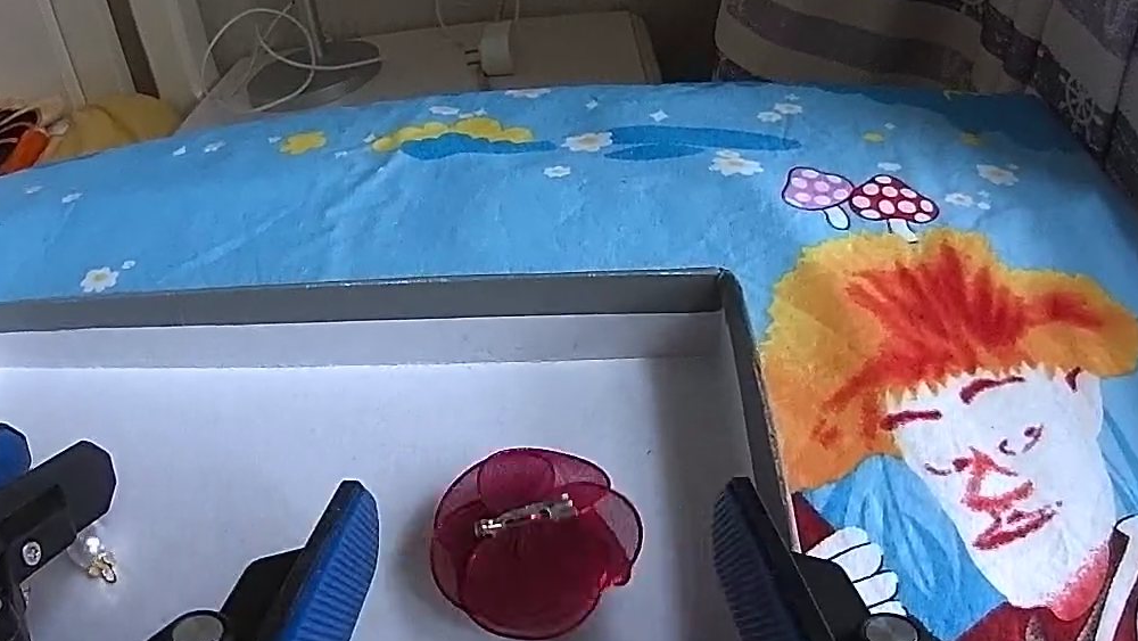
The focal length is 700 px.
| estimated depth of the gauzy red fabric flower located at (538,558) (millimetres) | 134 |
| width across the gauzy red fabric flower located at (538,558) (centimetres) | 4.3 |
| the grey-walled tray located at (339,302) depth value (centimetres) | 19.0 |
